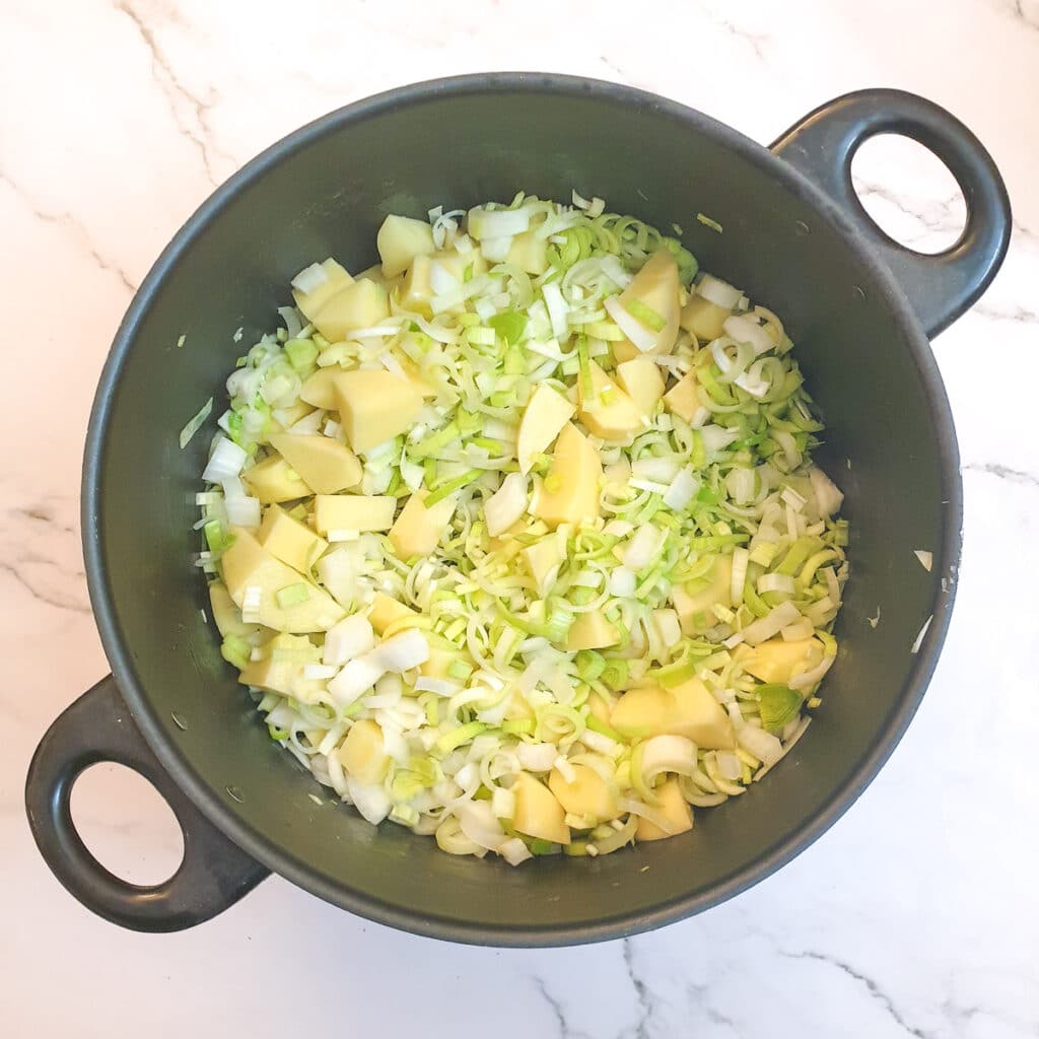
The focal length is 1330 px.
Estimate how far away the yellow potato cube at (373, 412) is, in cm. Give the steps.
Edges: (336, 403), (424, 403)
Actual size ≈ 3.1 cm
Apparent size = 424 - 336 = 88 px
Distance = focal length × actual size / apparent size = 1330 × 3.1 / 88 = 46.9 cm
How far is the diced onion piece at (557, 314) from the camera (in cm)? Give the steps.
Edges: (549, 283), (564, 338)
Actual size ≈ 2.1 cm
Apparent size = √((564 - 549)² + (338 - 283)²) = 57 px
Distance = focal length × actual size / apparent size = 1330 × 2.1 / 57 = 49.0 cm
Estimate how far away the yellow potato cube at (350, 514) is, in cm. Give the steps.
Edges: (314, 517), (393, 517)
Actual size ≈ 2.9 cm
Apparent size = 393 - 314 = 79 px
Distance = focal length × actual size / apparent size = 1330 × 2.9 / 79 = 48.8 cm
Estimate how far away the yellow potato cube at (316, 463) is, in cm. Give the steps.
Edges: (271, 439), (361, 481)
Actual size ≈ 3.6 cm
Apparent size = √((361 - 271)² + (481 - 439)²) = 99 px
Distance = focal length × actual size / apparent size = 1330 × 3.6 / 99 = 48.4 cm
